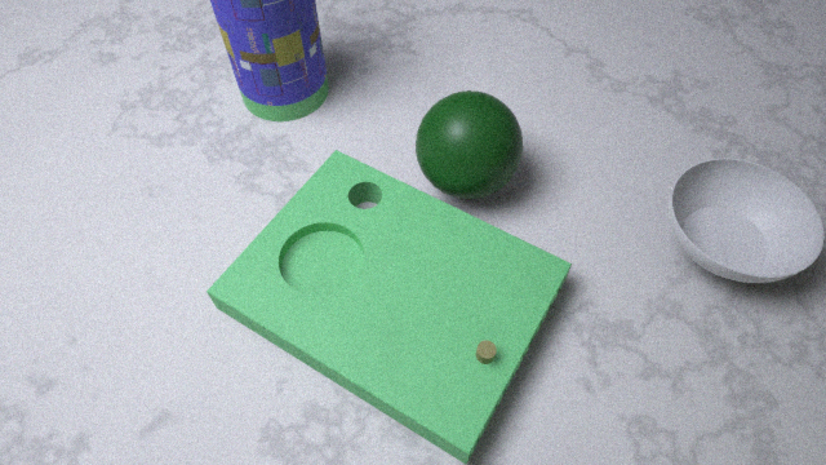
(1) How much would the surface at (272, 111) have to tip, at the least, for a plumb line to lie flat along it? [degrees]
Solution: 0°
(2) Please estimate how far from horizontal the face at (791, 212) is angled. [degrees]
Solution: 63°
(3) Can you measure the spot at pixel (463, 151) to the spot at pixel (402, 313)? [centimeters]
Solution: 9.4 cm
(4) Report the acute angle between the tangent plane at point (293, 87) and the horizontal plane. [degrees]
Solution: 90°
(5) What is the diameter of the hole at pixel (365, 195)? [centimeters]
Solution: 2.0 cm
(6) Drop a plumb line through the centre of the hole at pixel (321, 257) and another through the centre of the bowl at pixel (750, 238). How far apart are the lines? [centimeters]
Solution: 23.4 cm
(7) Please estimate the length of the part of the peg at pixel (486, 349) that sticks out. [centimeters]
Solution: 0.7 cm
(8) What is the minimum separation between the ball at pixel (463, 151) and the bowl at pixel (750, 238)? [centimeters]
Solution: 8.6 cm
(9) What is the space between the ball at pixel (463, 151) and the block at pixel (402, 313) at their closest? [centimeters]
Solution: 0.6 cm
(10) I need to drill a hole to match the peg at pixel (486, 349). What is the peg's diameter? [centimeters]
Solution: 0.9 cm
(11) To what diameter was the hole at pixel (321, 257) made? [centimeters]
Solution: 4.7 cm
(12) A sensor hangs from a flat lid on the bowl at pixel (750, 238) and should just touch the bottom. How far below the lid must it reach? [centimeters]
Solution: 2.6 cm
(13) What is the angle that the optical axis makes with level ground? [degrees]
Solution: 56°
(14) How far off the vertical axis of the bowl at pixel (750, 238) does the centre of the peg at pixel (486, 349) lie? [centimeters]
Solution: 16.6 cm
